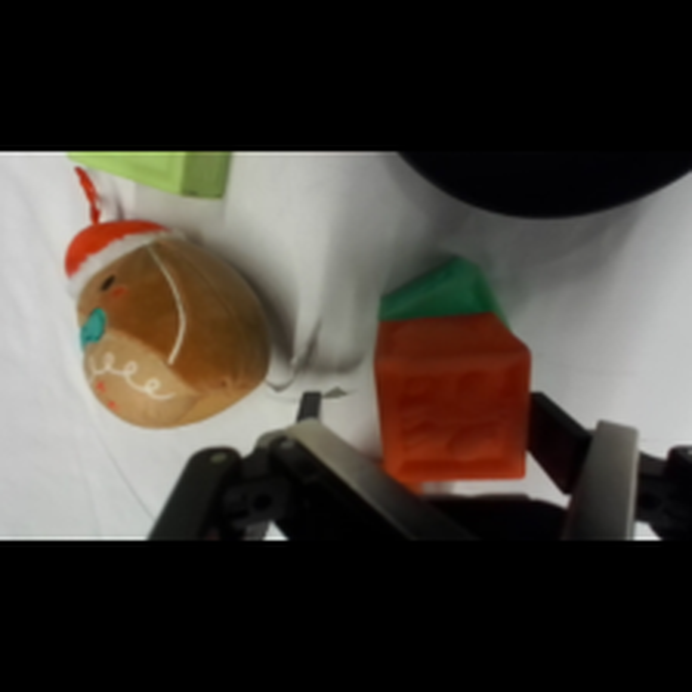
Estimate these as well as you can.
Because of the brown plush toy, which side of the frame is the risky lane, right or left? left
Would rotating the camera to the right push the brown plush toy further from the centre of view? yes
